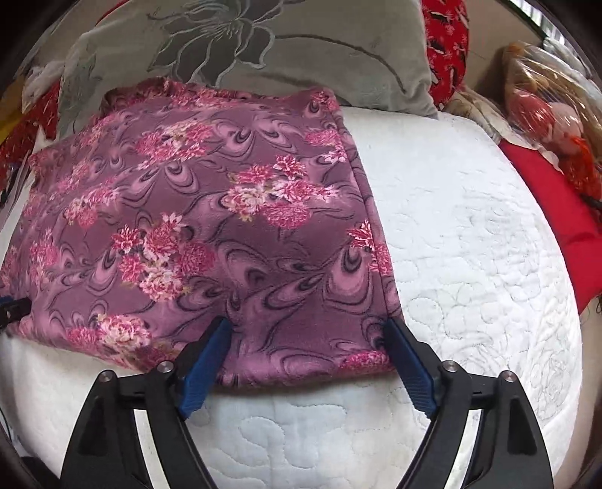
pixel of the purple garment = column 211, row 229
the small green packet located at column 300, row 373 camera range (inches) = no small green packet in this image
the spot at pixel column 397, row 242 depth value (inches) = 5.3
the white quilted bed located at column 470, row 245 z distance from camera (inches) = 5.3
